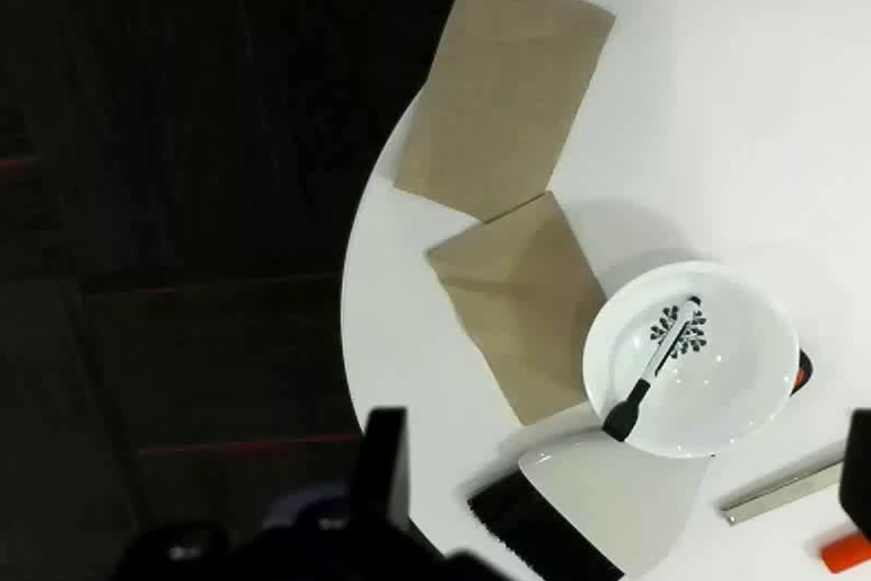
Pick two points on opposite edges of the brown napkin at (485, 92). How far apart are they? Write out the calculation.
Real size ≈ 10.4 cm
Endpoints: (430, 70), (571, 126)
Size in pixels = √((571 − 430)² + (126 − 70)²) = 152 px
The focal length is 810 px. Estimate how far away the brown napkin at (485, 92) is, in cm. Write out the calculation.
Distance = focal length × real size / size in pixels = 810 × 10.4 / 152 = 55.4 cm
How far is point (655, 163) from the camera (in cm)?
57.3
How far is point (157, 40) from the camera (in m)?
1.243
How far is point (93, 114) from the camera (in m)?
1.295
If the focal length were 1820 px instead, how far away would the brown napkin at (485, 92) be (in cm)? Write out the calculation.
Distance = focal length × real size / size in pixels = 1820 × 10.4 / 152 = 124.5 cm
